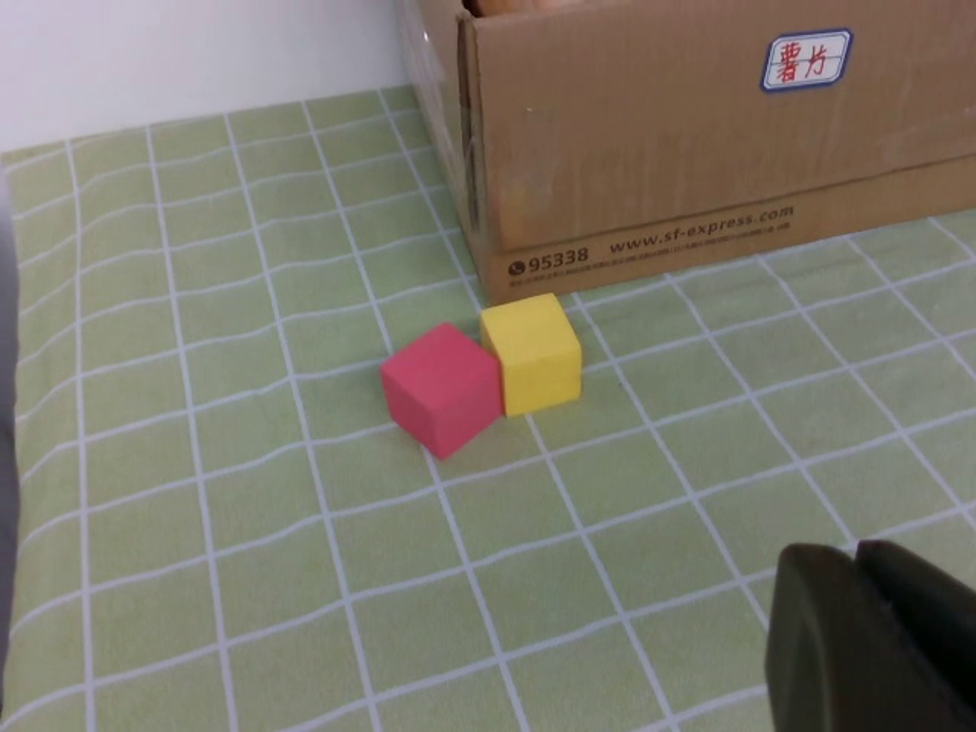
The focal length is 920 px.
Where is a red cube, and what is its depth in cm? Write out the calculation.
Location: (443, 382)
Edge pixels: (410, 345), (478, 432)
Size in the image = √((478 - 410)² + (432 - 345)²) = 110 px
Actual size ≈ 4.9 cm
Depth = focal length × actual size / size in the image = 920 × 4.9 / 110 = 41.0 cm
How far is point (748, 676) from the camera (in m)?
0.333
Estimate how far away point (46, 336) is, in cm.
48.3
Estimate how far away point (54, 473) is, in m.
0.413
